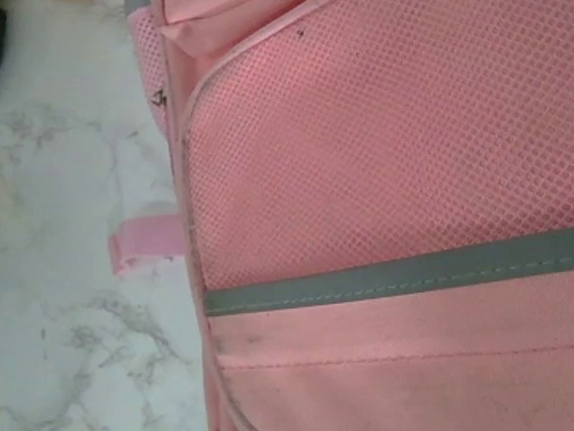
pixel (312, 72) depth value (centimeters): 20.6
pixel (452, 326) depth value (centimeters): 16.9
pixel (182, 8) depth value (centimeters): 25.8
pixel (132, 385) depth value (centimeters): 38.7
